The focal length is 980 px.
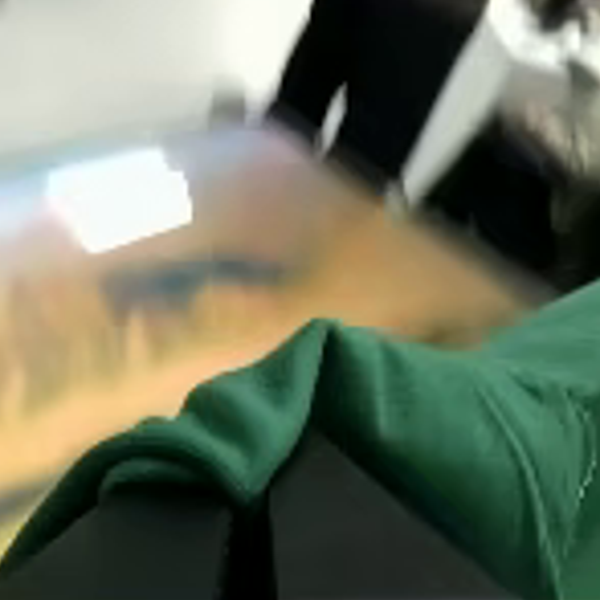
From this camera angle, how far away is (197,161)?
123.4 cm

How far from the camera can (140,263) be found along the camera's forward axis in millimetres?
1035

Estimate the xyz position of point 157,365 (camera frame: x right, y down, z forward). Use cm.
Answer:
(-13.6, 6.2, 92.8)

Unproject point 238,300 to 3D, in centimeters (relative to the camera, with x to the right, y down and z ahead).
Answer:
(-6.5, 0.0, 104.4)

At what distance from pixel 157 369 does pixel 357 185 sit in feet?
1.663

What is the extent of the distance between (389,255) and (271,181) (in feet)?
0.592

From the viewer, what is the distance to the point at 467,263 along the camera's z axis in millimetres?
1266

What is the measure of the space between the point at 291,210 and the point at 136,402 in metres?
0.419

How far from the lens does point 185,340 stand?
96.7 cm

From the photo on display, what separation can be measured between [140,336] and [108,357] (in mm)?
47

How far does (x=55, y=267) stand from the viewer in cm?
98.3

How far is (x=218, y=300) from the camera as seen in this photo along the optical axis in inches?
40.63

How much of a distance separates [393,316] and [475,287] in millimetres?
158

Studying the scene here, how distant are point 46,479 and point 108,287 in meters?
0.257

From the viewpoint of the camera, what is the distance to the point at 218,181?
1.212 m

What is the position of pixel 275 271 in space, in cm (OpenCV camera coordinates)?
(-2.8, -3.2, 110.8)

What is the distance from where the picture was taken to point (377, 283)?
1.161m

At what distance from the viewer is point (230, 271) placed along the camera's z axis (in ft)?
3.542
